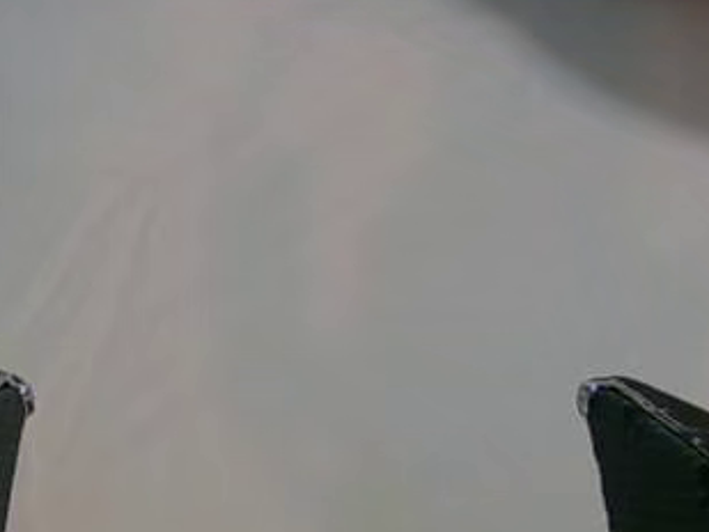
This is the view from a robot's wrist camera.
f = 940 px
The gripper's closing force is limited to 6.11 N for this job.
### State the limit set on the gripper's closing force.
The closing force is limited to 6.11 N.

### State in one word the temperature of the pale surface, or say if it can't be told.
Unknown

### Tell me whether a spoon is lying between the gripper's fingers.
No, there isn't one.

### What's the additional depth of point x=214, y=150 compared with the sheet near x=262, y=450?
7.5 cm

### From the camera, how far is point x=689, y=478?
8.9 cm

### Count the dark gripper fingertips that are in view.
Two fingertips.

